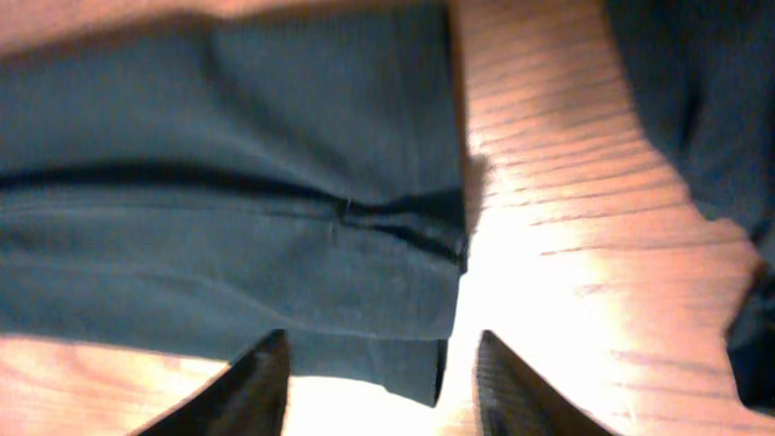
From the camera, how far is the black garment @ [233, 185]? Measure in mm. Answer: 171 mm, roughly.
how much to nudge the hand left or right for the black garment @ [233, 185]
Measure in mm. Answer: Roughly 66 mm left.
